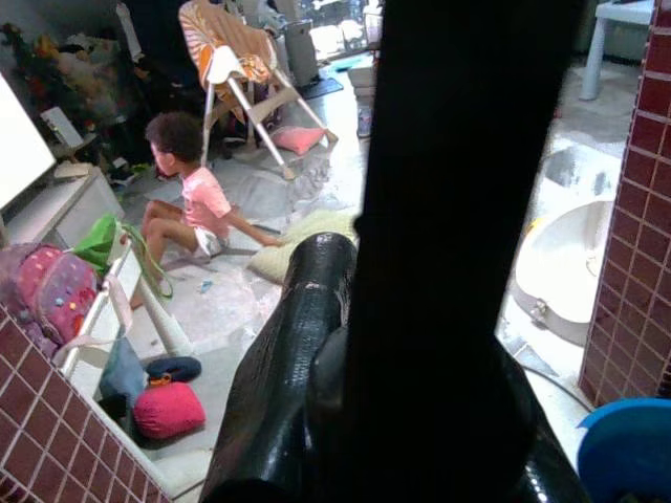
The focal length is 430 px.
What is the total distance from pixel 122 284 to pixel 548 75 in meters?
1.02

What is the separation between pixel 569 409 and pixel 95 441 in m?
0.86

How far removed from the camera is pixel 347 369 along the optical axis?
0.189 feet

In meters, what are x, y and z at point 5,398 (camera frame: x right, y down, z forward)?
(-0.398, 0.180, 0.508)

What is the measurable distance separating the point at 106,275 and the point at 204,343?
389 millimetres

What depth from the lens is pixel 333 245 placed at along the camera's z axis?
0.10m

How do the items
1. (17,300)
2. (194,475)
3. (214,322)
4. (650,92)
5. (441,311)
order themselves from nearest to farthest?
(441,311) → (650,92) → (17,300) → (194,475) → (214,322)

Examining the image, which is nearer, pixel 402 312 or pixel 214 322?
pixel 402 312

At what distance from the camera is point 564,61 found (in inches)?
1.98

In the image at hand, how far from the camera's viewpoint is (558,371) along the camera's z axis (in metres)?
0.90

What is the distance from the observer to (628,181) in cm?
58.9

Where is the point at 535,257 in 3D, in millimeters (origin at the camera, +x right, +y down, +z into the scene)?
(515, 19, 1092)

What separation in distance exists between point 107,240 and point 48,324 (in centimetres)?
25.5

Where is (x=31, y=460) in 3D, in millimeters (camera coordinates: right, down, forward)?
(-378, 262, 524)

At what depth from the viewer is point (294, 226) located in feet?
5.29

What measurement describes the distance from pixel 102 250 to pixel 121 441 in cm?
40.1

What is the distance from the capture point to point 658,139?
1.718 ft

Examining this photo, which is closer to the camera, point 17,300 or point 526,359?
point 17,300

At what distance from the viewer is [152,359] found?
3.804 feet

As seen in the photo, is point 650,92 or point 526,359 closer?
point 650,92

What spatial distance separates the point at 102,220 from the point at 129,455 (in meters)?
0.53

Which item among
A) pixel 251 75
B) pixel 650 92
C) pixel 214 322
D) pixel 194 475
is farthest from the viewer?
pixel 251 75

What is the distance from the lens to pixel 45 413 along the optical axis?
56.7cm
